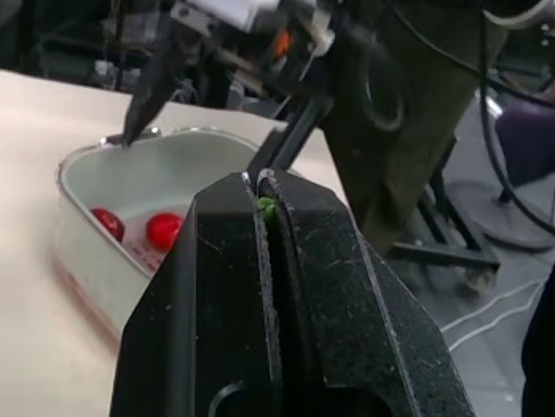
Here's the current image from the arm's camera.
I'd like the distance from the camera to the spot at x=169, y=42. 0.332m
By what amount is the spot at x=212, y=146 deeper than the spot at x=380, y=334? 0.370m
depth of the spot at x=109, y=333 0.358m
